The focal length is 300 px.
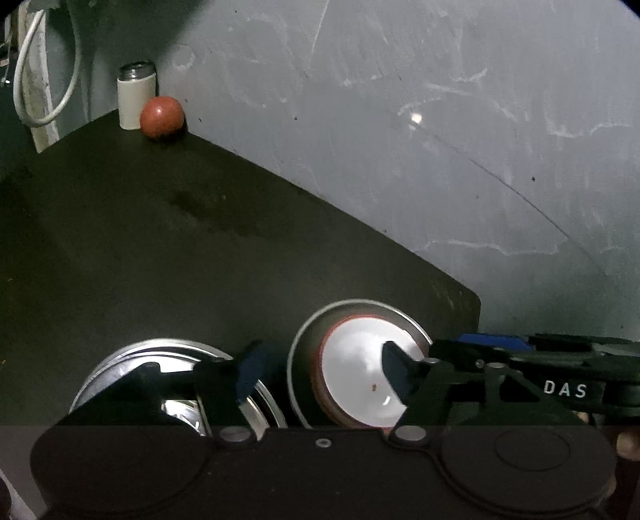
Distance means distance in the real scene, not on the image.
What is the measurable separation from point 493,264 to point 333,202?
224mm

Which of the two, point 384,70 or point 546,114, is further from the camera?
point 384,70

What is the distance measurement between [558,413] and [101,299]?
0.320m

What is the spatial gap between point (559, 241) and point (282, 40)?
1.282 feet

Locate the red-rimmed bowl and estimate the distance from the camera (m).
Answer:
[356, 376], 0.209 m

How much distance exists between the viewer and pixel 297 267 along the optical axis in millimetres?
312

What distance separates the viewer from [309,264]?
31.8 cm

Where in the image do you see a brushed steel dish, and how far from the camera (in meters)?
(304, 340), 0.206 meters

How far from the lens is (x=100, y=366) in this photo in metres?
0.167

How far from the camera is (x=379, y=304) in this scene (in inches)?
9.33

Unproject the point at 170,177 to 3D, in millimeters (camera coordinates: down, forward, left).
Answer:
(-128, 337, 200)

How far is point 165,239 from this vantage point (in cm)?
28.4

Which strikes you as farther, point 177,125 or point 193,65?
point 177,125

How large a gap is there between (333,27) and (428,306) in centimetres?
32.8

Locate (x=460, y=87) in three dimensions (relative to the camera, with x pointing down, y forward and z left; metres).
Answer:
(-0.181, 0.223, -0.130)

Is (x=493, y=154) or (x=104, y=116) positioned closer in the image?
(x=493, y=154)

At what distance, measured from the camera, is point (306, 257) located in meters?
0.322

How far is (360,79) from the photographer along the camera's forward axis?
0.262 metres

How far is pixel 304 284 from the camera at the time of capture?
0.301 m
